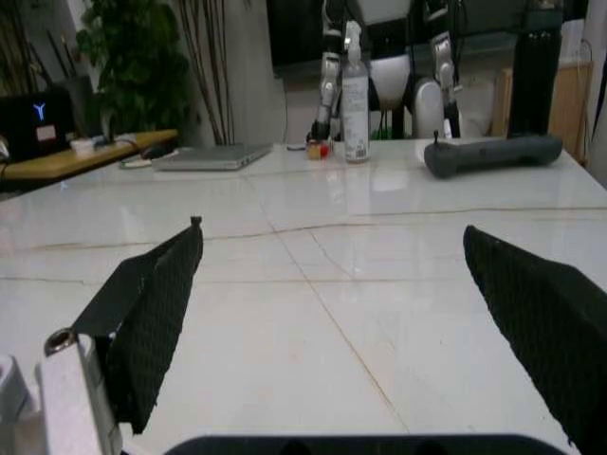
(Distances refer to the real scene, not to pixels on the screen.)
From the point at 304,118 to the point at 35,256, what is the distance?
2.31 metres

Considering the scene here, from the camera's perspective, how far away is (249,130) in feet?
9.49

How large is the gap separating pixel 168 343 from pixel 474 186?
0.53 meters

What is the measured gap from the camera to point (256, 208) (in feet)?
1.80

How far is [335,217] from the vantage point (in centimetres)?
47.4

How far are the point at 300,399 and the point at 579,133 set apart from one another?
2172 mm

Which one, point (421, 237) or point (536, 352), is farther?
point (421, 237)

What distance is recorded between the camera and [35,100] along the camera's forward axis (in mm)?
1657

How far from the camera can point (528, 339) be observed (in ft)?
0.29

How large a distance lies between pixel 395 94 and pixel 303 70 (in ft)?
5.23

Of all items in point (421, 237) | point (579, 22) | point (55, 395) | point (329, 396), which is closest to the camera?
point (55, 395)

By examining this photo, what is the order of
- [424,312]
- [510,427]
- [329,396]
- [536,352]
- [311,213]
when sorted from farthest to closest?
[311,213]
[424,312]
[329,396]
[510,427]
[536,352]

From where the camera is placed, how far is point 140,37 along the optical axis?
8.443ft

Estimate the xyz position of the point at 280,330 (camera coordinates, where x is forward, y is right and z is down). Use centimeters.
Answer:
(28.8, -1.8, 7.1)

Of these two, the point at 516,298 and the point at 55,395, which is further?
the point at 516,298

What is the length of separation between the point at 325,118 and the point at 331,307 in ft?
2.66

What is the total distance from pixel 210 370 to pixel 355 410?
0.12m

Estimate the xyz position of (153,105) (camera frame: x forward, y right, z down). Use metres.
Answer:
(2.636, -1.260, -0.803)

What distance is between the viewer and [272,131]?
110.44 inches

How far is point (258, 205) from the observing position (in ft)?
1.84

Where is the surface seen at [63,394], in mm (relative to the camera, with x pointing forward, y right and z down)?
(55, -42, 22)

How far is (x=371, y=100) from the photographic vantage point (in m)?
0.98

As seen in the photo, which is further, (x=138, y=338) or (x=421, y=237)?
(x=421, y=237)
